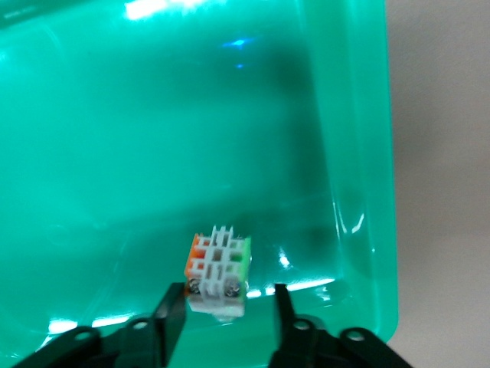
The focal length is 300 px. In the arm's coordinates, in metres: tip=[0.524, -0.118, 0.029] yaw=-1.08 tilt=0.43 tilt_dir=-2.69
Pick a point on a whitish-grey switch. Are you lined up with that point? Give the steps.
Whitish-grey switch: at (220, 264)
Where the gripper would land: (228, 299)
Error right in the picture ~ -0.003 m
Error up in the picture ~ 0.023 m
Picture right, in the arm's axes = (cos(yaw), sin(yaw)) = (cos(-1.08), sin(-1.08)) = (0.471, -0.882)
Picture up, in the arm's axes = (-sin(yaw), cos(yaw)) = (0.882, 0.471)
Move = error right * picture right + error up * picture up = -0.003 * (0.471, -0.882) + 0.023 * (0.882, 0.471) = (0.019, 0.013) m
Goal = tip + move = (0.524, -0.118) + (0.019, 0.013) = (0.543, -0.105) m
Length of the move = sqrt(0.019**2 + 0.013**2) = 0.023 m
Lined up (within 0.02 m)? 0.023 >= 0.02, so no
